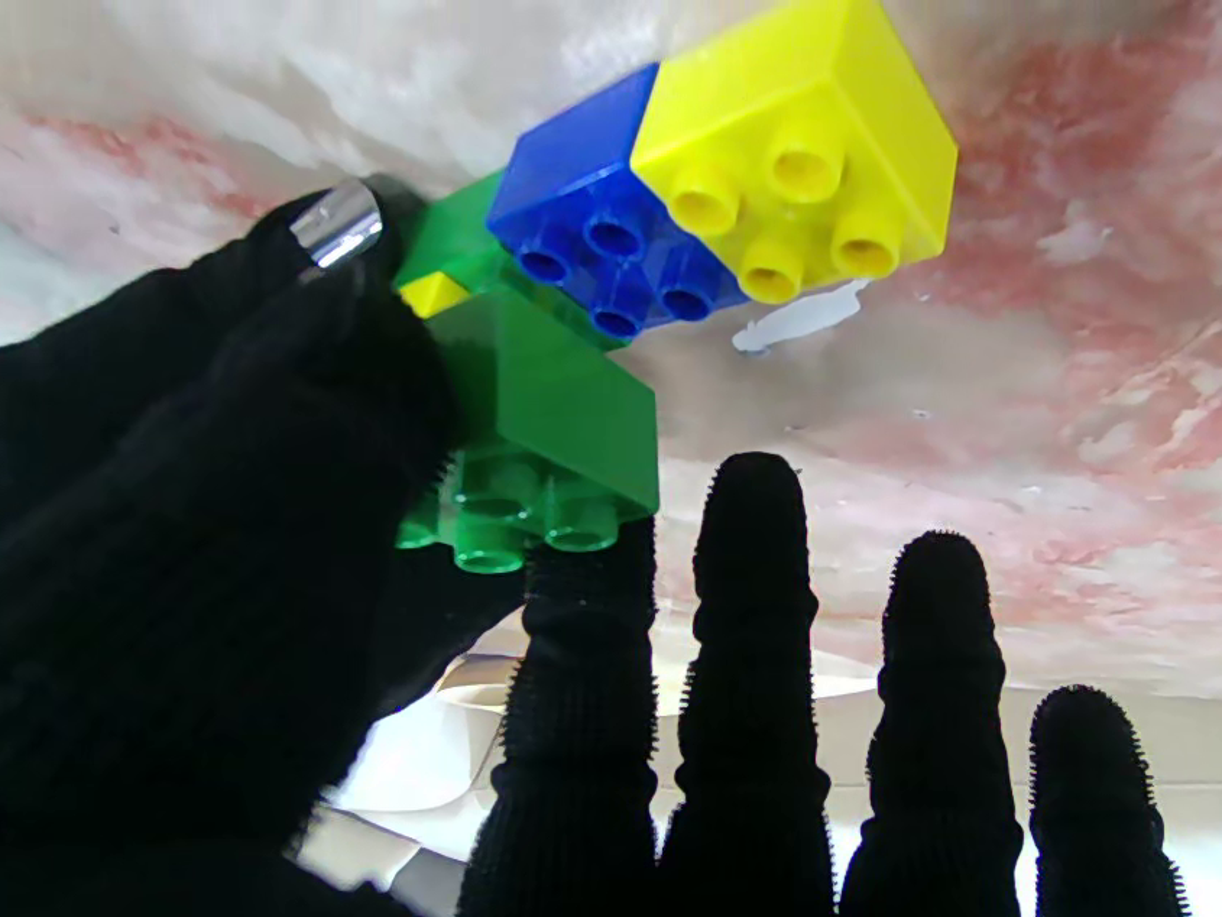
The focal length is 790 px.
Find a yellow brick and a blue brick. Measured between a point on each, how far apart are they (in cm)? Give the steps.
Yellow brick: pixel (794, 156), depth ≈ 10.1 cm
Blue brick: pixel (595, 240), depth ≈ 12.2 cm
Gap in the image plane ≈ 2.9 cm
Depth gap = 12.2 − 10.1 = 2.1 cm
Distance = √(gap in the image plane² + depth gap²) = √(2.9² + 2.1²) = 3.6 cm
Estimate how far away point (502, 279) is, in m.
0.139
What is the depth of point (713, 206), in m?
0.110
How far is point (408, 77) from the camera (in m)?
0.125
